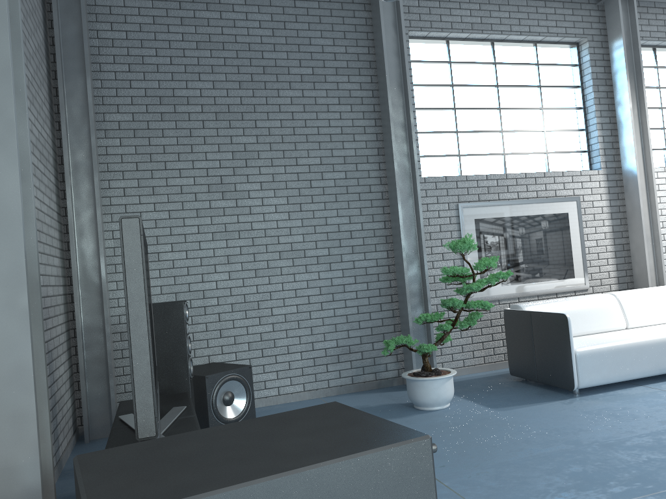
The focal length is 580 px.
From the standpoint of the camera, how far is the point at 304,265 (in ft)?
17.5

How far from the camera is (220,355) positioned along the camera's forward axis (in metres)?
5.08

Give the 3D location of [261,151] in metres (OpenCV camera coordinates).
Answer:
(-0.65, -0.90, 5.29)

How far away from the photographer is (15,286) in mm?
1849

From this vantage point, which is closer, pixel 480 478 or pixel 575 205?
pixel 480 478

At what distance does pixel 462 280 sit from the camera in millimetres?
4536

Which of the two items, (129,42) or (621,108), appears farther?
(621,108)

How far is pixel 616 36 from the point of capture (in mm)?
6286

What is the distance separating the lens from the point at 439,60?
6.11m

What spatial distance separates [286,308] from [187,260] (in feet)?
3.23

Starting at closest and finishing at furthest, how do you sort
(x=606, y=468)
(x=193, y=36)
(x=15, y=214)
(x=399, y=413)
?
1. (x=15, y=214)
2. (x=606, y=468)
3. (x=399, y=413)
4. (x=193, y=36)

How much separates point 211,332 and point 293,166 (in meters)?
1.69

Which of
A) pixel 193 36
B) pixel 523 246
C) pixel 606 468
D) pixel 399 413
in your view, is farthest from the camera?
pixel 523 246

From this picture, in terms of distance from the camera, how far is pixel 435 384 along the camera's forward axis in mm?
4466

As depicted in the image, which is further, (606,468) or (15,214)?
(606,468)

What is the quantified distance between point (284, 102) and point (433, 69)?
175 cm

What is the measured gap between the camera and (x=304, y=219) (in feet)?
17.6

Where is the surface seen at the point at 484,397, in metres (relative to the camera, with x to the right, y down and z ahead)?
(1.25, 1.23, 4.78)

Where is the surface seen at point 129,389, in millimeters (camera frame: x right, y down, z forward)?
(-1706, 1176, 4841)

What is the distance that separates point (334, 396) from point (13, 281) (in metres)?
3.82

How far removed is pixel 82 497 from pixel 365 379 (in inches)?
205

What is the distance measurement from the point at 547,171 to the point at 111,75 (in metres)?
4.54

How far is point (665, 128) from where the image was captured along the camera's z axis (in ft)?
22.8
